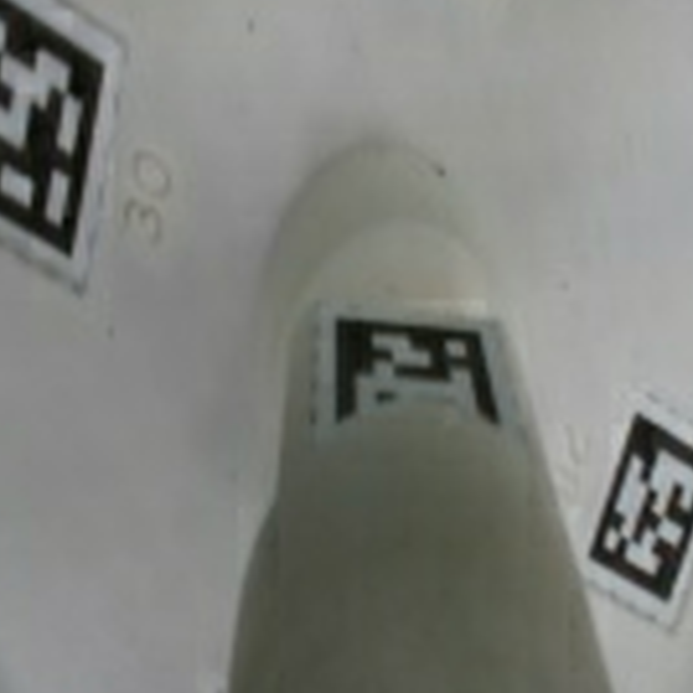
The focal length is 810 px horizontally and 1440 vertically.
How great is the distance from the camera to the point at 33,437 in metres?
0.162

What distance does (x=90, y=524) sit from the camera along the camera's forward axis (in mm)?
168

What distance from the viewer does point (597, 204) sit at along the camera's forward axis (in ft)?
0.540

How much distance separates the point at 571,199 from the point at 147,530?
0.310ft

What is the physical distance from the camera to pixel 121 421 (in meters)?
0.164

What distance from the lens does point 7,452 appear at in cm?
16.3

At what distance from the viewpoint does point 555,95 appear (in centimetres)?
15.9

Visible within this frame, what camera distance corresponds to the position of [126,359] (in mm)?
161

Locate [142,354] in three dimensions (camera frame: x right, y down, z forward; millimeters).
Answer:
(-40, 1, 161)

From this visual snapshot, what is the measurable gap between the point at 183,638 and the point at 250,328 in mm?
43

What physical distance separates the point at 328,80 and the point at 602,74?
5.3 cm

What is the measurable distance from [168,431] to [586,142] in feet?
0.294

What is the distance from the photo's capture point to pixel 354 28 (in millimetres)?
152

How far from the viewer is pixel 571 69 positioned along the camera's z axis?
0.158 metres

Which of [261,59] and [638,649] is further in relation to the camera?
[638,649]

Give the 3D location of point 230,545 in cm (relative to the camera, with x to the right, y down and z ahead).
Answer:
(-2.5, 2.4, 17.2)

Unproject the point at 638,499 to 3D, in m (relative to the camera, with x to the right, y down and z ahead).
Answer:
(0.065, 0.019, 0.179)

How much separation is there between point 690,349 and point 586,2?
4.9 centimetres

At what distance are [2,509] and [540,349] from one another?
111 mm
